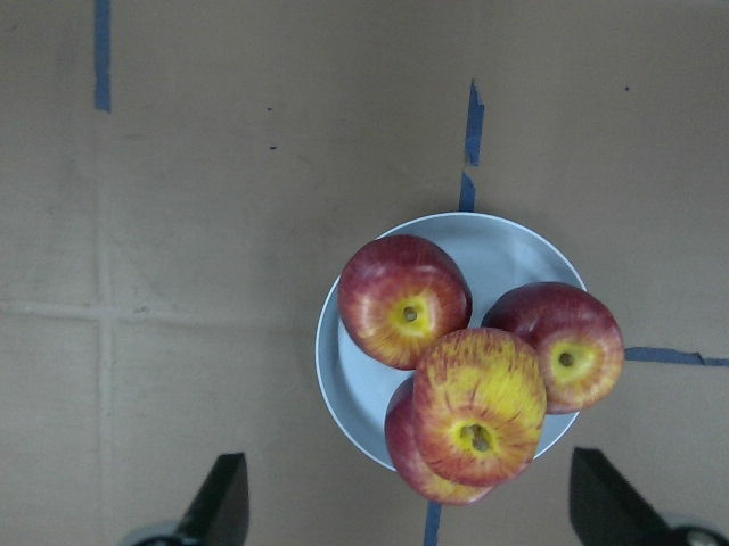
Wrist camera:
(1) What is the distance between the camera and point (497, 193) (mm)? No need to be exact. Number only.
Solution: 337
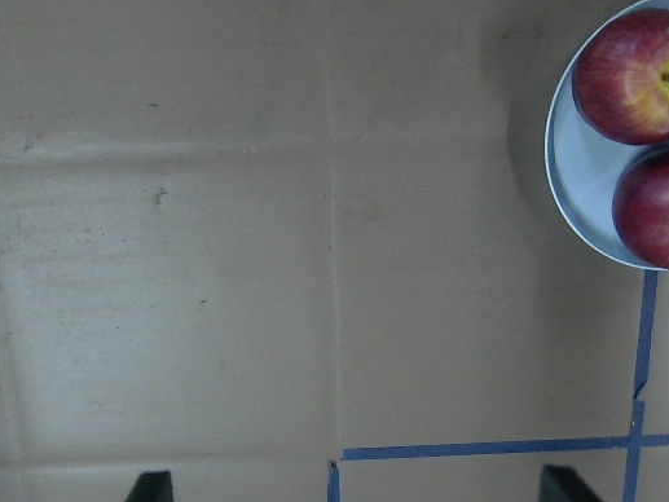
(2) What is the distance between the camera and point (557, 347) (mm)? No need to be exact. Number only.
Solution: 450
